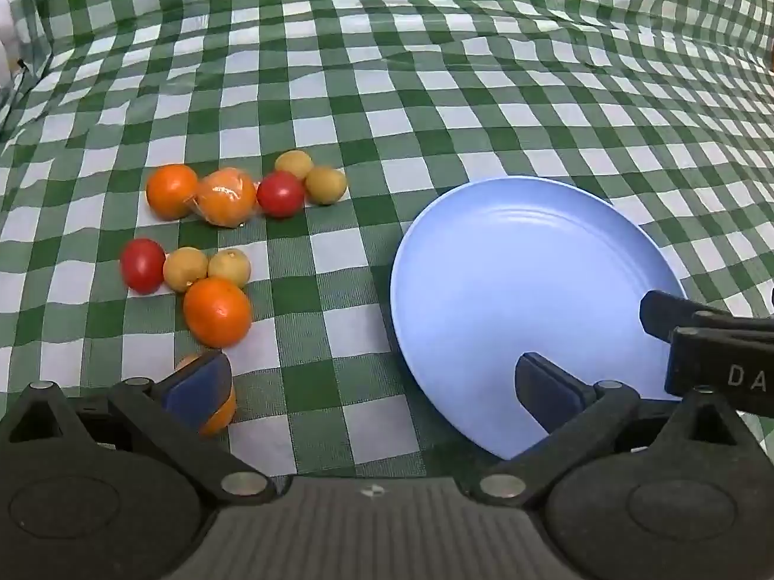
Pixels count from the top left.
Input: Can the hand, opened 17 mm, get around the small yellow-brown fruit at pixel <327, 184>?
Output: no
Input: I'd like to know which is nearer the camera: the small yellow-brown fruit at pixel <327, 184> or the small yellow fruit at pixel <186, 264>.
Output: small yellow fruit
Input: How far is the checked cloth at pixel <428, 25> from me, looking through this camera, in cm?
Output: 45.0
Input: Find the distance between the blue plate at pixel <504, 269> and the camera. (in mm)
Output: 272
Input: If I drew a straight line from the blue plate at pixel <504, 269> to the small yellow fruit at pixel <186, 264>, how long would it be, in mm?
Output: 194
